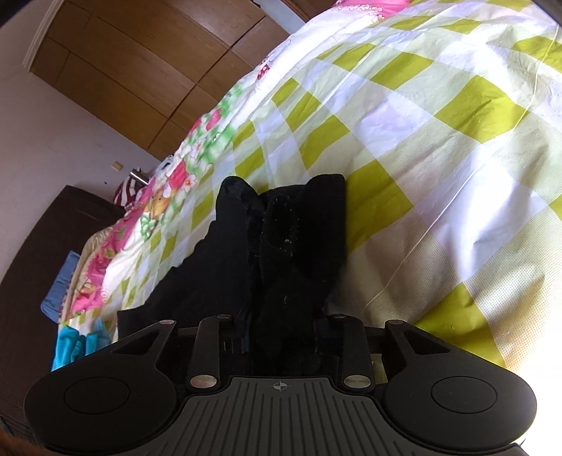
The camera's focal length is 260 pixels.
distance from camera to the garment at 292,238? Approx. 15.0cm.
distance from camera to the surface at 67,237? Approx. 106.5cm.
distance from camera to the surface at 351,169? Approx. 17.9cm.
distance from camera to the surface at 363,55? Approx. 24.5cm.
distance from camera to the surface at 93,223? Approx. 124.4cm.
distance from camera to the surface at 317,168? Approx. 21.5cm.
